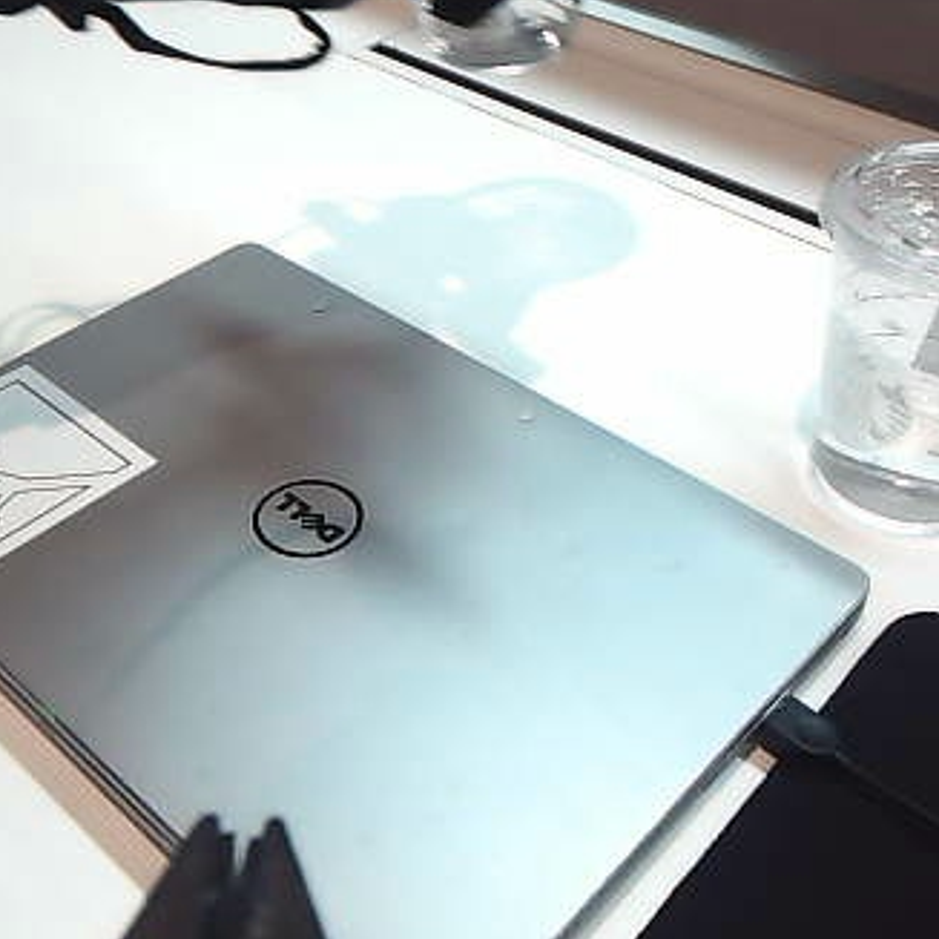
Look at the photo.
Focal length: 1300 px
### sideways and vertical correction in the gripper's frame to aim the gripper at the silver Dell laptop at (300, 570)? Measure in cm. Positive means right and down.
-2.1, 21.3

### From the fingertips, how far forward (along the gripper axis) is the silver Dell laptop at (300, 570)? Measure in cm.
28.4

